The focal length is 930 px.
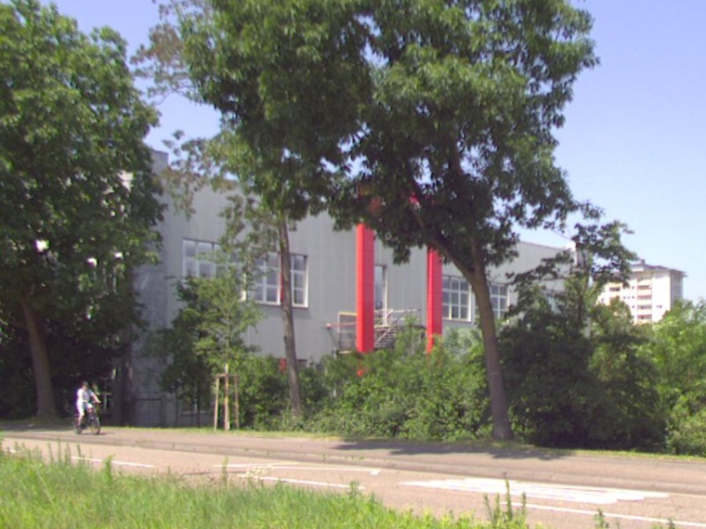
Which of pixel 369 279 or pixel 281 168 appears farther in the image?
pixel 369 279

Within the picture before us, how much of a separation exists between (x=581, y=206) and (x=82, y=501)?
15.6m

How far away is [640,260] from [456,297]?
134ft

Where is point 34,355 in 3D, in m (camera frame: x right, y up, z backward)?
(-12.91, -3.71, -39.10)

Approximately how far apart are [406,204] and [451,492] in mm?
9444

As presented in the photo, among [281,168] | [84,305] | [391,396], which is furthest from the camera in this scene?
[84,305]

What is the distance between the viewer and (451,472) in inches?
684

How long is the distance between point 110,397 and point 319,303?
1350cm

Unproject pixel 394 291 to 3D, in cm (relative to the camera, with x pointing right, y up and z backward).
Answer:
(278, -176, -6045)

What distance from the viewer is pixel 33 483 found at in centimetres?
978

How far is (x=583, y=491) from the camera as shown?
1406 cm

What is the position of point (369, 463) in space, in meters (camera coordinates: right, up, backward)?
(0.35, -4.03, -19.10)

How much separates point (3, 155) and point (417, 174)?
18144 mm

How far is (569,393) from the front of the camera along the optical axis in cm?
2380

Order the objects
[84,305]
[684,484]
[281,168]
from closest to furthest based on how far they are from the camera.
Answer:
[684,484] < [281,168] < [84,305]

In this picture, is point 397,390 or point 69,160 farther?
point 397,390

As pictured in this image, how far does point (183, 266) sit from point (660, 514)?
41.1 m

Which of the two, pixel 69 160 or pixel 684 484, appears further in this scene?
pixel 69 160

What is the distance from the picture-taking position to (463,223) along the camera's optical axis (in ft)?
67.4

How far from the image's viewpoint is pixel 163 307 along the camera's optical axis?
4849 centimetres

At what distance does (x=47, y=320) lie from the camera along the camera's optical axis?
38643mm

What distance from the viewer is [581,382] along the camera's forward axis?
2423 centimetres

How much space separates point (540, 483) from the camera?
15.7 m
